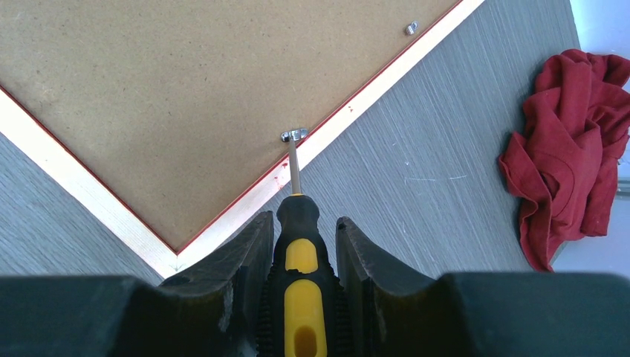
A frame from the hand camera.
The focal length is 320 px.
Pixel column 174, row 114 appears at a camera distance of 0.222 metres.
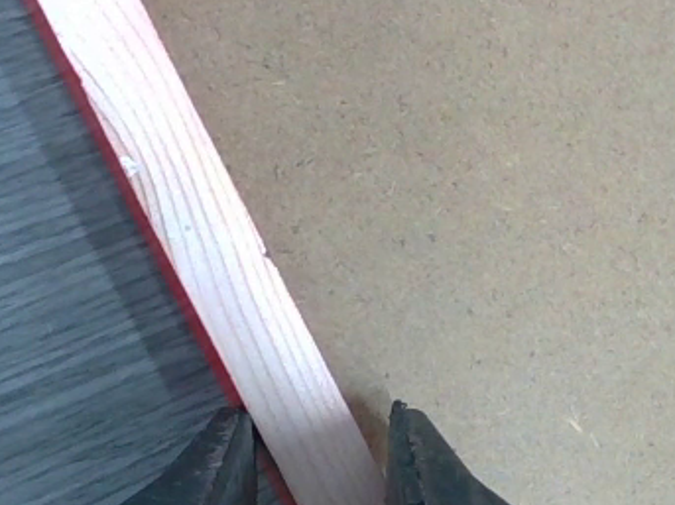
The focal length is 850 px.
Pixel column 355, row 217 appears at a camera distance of 0.158 metres.
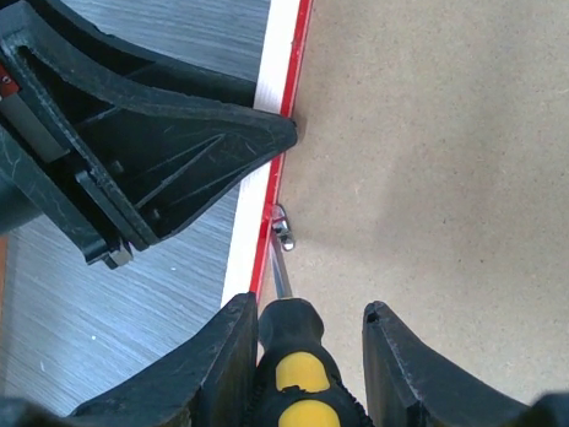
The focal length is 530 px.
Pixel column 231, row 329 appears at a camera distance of 0.119 metres.
